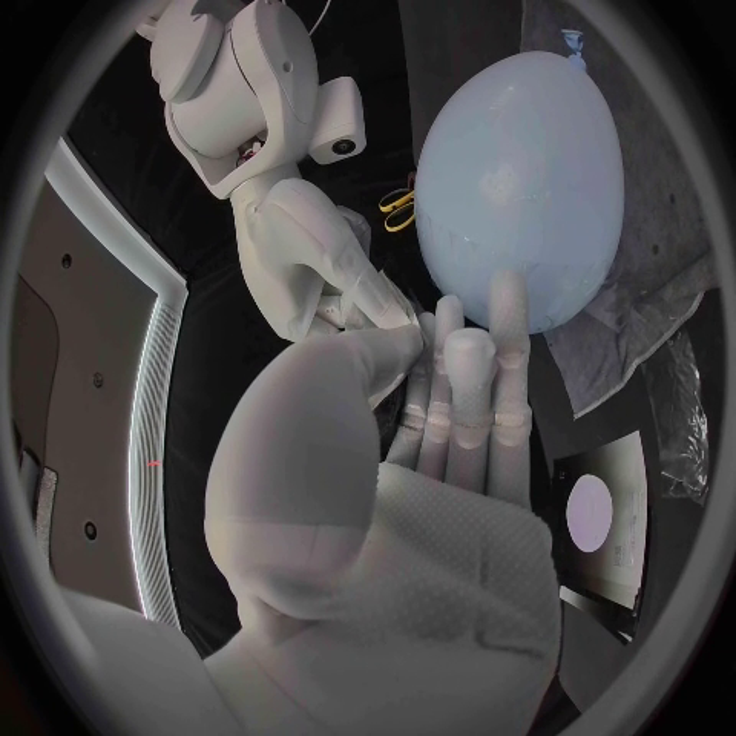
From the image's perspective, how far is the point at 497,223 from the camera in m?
0.093

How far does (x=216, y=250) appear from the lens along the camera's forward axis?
0.982m

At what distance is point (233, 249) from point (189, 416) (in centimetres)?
74.8

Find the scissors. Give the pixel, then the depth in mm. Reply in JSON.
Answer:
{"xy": [396, 207], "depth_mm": 362}

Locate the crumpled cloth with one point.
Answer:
[644,322]

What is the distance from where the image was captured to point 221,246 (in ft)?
3.179

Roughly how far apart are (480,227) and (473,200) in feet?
0.046

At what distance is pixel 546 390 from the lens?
0.822 feet

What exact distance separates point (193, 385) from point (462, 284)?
1.114 m

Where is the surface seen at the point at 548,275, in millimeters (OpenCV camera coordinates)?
(107, -46, 93)

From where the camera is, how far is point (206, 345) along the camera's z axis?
82.3cm

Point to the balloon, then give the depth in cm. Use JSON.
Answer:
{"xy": [520, 184], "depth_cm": 7.6}

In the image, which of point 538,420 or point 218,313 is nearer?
point 538,420

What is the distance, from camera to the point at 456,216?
110 millimetres

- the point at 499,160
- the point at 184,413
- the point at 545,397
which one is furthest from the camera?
the point at 184,413

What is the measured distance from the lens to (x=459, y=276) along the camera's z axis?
0.435 feet

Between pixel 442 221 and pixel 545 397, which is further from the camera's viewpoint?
pixel 545 397

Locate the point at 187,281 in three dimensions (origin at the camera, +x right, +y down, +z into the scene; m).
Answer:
(-1.209, -0.472, 1.021)

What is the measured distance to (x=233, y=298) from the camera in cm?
85.6

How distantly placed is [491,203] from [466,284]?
0.161ft
